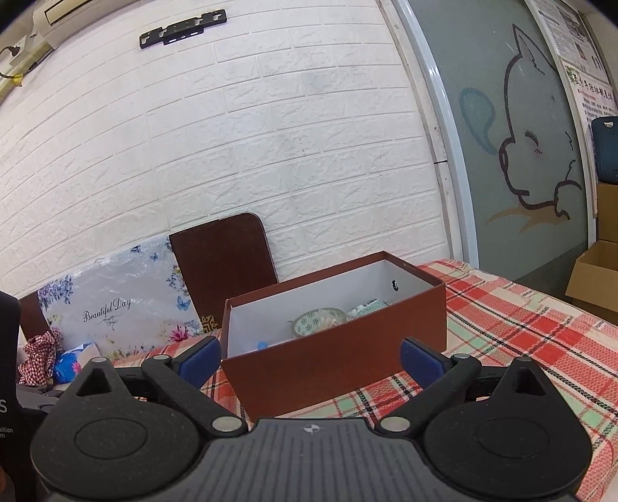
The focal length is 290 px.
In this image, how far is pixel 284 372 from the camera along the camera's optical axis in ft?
1.01

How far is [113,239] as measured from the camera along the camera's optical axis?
0.57 m

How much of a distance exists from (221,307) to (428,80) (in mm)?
797

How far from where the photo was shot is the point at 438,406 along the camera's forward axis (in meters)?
0.06

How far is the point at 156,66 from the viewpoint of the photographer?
1.621ft

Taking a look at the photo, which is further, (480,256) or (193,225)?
(480,256)

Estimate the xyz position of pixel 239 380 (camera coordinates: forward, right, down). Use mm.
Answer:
(298, -84, 123)

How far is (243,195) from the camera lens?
61.7 cm

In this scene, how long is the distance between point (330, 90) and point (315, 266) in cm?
43.9

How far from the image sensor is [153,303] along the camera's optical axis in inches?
23.46

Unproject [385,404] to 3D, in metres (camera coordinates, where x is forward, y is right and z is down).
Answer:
(0.296, 0.082, 0.153)

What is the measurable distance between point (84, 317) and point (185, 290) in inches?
12.44

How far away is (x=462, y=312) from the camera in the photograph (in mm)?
424

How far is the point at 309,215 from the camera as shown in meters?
0.66

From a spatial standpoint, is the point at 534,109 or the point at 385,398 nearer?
the point at 385,398

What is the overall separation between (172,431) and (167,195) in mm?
646

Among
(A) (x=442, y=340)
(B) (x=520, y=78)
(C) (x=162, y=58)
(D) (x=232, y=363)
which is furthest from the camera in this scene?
(B) (x=520, y=78)

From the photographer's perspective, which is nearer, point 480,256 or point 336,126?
point 336,126

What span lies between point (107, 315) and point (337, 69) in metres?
0.84

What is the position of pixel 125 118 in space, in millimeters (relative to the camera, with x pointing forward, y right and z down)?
(511, -457, -371)

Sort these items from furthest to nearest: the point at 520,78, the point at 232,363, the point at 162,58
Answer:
the point at 520,78 > the point at 162,58 > the point at 232,363

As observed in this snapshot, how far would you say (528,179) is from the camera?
0.75 m

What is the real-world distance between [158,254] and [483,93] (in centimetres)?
102.3
